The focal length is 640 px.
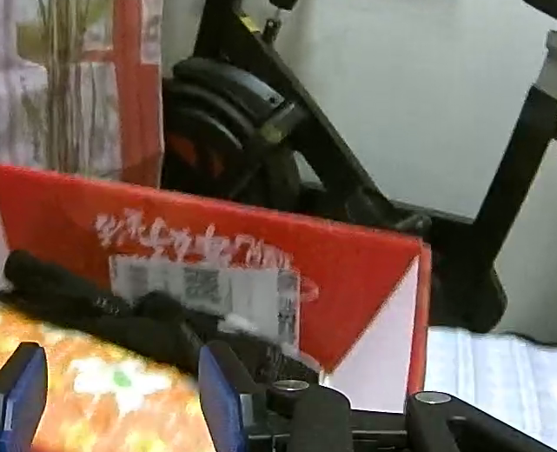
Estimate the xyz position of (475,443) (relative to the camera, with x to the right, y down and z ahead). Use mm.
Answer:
(29, 30, 85)

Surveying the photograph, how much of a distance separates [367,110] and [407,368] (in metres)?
1.127

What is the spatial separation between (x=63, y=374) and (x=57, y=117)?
70.0cm

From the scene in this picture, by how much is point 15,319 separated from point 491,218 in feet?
2.671

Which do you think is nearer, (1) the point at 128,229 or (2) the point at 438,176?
(1) the point at 128,229

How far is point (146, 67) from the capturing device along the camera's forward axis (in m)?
1.064

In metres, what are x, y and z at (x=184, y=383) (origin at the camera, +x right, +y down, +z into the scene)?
(-0.048, 0.084, 0.336)

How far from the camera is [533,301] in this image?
4.249ft

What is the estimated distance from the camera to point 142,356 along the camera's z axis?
0.356m

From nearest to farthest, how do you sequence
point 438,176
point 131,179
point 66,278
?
point 66,278 → point 131,179 → point 438,176

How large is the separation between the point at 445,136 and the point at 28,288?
1.062 metres

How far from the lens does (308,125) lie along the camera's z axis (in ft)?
3.697

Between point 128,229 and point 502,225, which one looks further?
point 502,225

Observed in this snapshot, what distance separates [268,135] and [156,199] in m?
0.739

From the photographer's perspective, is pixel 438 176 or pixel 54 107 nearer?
pixel 54 107

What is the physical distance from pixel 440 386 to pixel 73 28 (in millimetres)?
738

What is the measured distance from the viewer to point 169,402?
31.1 centimetres

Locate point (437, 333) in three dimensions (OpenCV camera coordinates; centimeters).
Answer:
(14.1, 9.2, 55.1)

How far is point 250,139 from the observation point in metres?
1.151

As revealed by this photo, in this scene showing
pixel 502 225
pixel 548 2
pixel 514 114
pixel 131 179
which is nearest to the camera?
pixel 548 2

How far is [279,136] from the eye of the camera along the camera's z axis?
112.8cm

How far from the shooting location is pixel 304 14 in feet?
4.445

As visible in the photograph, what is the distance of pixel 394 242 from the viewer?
1.252 ft
